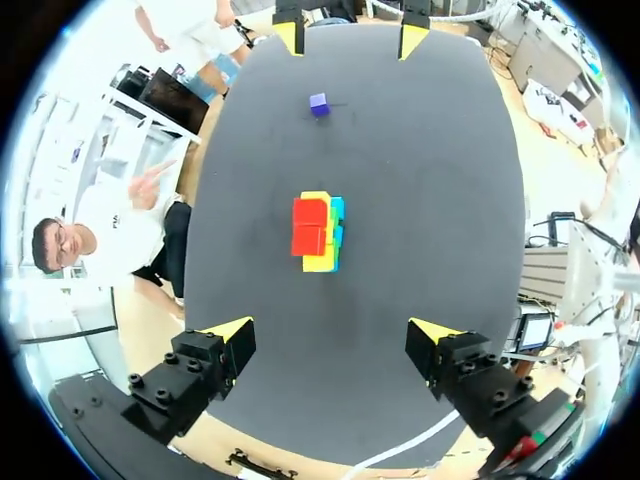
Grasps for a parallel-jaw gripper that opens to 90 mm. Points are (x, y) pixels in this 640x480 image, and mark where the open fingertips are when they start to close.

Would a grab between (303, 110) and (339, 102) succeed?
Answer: Yes

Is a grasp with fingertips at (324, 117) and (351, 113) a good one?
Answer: No

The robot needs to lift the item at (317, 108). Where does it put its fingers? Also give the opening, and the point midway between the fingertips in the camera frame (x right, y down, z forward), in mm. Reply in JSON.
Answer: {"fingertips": [[308, 110], [333, 104]], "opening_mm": 50, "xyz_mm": [-17, -263, 341]}

